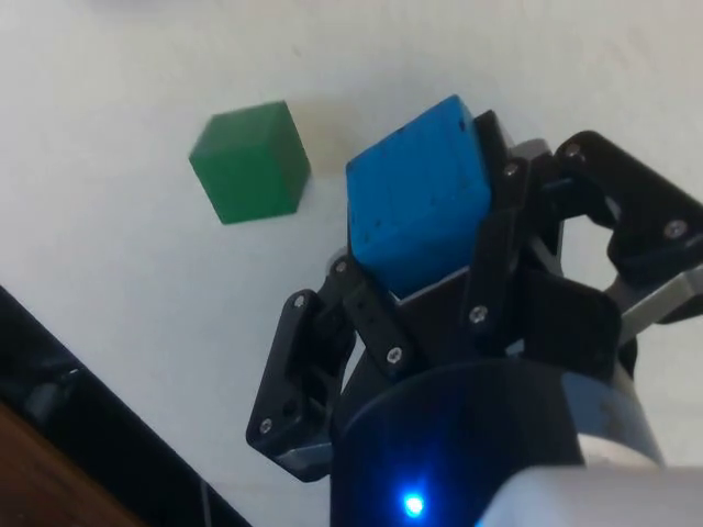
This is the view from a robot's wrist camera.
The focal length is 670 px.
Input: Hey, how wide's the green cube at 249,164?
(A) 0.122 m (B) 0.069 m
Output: (B)
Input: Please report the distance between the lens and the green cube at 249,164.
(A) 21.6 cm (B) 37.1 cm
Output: (B)
